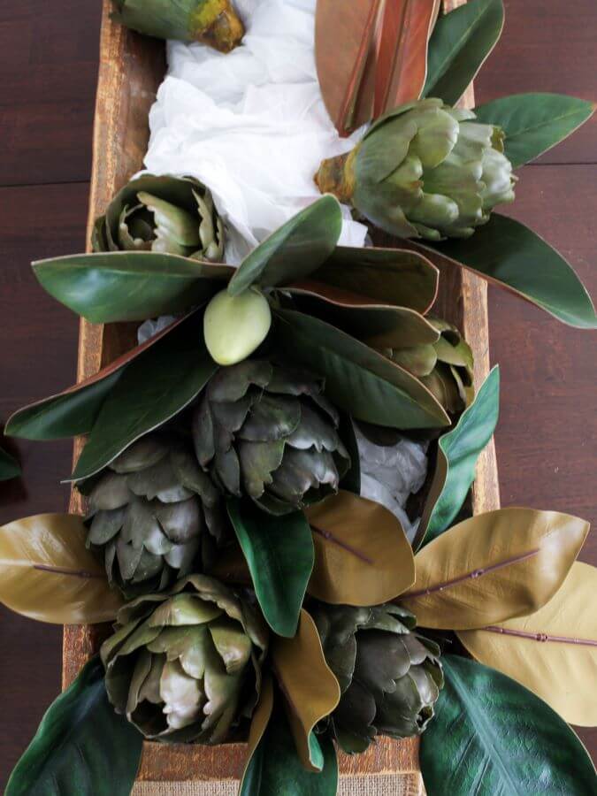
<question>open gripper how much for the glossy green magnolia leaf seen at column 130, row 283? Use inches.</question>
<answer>1.5 inches.</answer>
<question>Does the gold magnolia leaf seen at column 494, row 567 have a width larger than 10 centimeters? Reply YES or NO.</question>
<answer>NO.</answer>
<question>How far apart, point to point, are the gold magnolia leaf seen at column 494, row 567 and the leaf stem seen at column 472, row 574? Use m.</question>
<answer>0.015 meters.</answer>
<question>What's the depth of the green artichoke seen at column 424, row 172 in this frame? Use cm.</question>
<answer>69.7 centimeters.</answer>
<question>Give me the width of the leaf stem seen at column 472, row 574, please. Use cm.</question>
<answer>0.5 centimeters.</answer>
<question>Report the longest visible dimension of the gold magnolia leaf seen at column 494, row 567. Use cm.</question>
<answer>12.5 centimeters.</answer>
